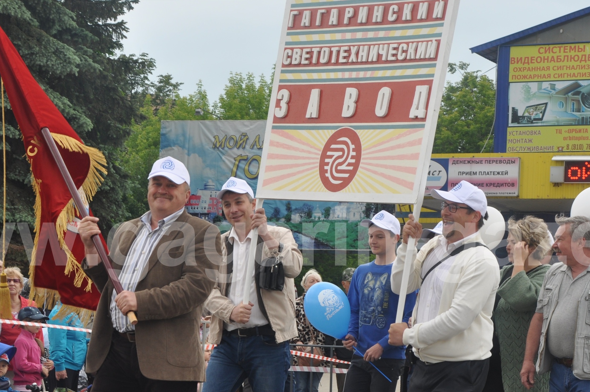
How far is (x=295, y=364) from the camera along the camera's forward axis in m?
13.1

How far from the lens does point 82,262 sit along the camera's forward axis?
6233 mm

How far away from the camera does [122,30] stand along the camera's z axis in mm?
30619

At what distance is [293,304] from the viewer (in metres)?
6.96

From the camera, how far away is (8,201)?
24784 mm

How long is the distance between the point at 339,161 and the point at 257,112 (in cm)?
5422

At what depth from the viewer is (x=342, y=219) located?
121 feet

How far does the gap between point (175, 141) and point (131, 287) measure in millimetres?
32120

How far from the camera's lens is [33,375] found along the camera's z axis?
383 inches

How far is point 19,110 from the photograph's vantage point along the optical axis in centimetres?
619

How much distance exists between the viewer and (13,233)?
1023 inches

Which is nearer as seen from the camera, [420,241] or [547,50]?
[420,241]

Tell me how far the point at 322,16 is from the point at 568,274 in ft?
7.83

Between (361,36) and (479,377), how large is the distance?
2.47m

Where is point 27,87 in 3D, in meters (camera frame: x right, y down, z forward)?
(-1.58, -0.64, 6.12)

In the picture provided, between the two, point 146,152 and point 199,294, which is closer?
point 199,294

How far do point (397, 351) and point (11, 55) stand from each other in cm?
331

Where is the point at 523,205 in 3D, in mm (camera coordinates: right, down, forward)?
(5521, 220, 24398)

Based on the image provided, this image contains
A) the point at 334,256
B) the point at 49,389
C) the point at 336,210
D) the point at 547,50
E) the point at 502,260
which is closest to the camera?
the point at 49,389

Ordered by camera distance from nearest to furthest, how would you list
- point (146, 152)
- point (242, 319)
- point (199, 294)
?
1. point (199, 294)
2. point (242, 319)
3. point (146, 152)

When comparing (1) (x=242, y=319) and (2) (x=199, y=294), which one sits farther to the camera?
(1) (x=242, y=319)

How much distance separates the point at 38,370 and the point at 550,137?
18.5 meters

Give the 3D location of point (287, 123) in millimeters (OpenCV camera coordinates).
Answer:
(-52, -504, 7082)
